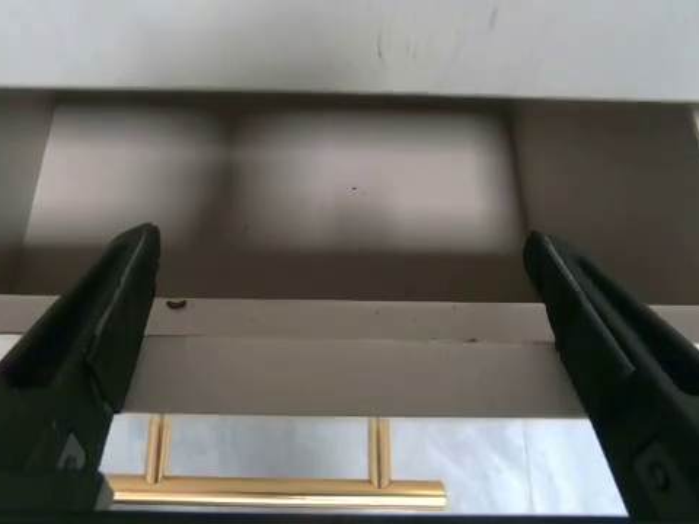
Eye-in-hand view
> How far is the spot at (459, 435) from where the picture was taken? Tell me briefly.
I'd estimate 62.2 cm.
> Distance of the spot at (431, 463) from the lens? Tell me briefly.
Roughly 61.0 cm from the viewpoint.
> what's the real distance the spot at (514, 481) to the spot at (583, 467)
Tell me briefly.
My estimate is 8.8 cm.
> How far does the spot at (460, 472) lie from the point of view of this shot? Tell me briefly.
Estimated at 60.8 cm.
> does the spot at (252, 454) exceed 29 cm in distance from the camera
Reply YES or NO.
YES
